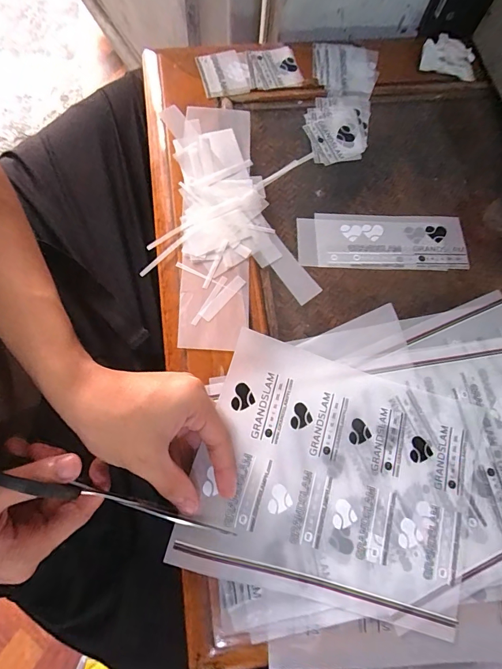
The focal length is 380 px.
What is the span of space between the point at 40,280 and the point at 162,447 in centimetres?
15.2

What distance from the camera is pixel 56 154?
17.02 inches

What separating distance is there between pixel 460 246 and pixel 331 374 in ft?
0.663

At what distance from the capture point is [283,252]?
0.397 m

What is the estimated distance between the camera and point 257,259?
39.0cm

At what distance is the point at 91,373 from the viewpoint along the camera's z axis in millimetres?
271

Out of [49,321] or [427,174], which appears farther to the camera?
[427,174]

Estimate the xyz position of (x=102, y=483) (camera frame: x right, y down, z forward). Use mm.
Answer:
(-116, 117, 299)

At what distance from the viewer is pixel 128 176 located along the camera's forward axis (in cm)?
45.7

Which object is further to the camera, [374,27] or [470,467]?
[374,27]

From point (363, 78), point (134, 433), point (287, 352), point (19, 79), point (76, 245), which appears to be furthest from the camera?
point (19, 79)

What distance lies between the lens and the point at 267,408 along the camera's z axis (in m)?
0.325

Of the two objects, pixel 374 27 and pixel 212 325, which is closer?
pixel 212 325

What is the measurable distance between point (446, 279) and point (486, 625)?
0.320 meters

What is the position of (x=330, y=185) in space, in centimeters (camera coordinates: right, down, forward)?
(9.3, -17.5, 44.4)

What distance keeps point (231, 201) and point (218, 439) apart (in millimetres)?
251

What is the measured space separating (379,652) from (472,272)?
1.243ft

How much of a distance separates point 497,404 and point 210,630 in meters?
0.315

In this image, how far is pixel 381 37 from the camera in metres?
0.493

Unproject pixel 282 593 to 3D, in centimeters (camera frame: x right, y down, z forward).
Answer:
(2.5, 20.4, 30.6)

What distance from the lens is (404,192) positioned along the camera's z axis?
0.464 meters

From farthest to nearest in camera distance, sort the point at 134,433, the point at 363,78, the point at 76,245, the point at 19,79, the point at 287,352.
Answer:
1. the point at 19,79
2. the point at 363,78
3. the point at 76,245
4. the point at 287,352
5. the point at 134,433

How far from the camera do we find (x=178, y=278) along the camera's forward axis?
0.382 meters
